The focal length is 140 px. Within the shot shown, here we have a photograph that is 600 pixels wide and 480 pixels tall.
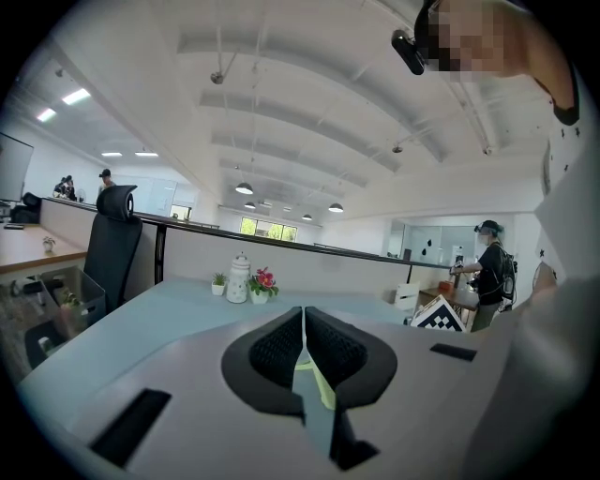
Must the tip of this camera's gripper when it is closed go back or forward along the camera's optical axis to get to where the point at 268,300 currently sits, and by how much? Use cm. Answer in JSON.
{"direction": "forward", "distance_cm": 46.1}

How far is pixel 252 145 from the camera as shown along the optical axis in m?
3.567

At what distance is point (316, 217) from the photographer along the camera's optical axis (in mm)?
6383

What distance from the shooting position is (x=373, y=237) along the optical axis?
15.288ft

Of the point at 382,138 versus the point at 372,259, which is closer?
the point at 372,259

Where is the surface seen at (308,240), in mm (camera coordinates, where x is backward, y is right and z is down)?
(-6311, 352, 94)

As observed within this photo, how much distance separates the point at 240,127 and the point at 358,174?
3.903 meters

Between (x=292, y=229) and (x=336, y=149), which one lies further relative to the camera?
(x=292, y=229)

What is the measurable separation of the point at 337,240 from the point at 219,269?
5.589 metres

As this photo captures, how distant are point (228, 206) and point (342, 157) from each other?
468.5 cm

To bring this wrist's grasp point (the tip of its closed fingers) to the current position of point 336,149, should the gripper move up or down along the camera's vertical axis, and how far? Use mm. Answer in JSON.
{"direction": "up", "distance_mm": 2497}

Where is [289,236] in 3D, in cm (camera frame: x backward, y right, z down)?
(-612.7, -51.7, -7.3)

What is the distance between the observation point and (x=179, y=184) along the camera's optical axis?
3754 mm

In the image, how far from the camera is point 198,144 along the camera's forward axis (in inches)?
108.78

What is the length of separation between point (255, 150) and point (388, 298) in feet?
15.118

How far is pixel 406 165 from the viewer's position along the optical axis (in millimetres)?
3310

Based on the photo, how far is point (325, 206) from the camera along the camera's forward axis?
20.939 feet

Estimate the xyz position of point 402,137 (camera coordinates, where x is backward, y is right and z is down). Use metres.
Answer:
(-2.321, 2.242, -2.237)

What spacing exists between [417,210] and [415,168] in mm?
1306

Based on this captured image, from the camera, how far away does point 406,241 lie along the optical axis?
4.396 m

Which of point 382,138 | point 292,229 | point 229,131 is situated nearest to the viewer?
point 382,138

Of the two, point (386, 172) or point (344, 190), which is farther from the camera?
point (344, 190)

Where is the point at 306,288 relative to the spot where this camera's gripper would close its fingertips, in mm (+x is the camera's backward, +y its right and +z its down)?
(-659, 20, 228)

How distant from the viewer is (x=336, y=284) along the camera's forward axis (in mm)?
831

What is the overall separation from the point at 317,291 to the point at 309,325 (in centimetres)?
74.4

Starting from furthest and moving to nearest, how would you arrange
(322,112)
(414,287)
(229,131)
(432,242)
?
(432,242) > (229,131) > (322,112) > (414,287)

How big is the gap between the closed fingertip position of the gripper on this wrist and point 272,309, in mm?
466
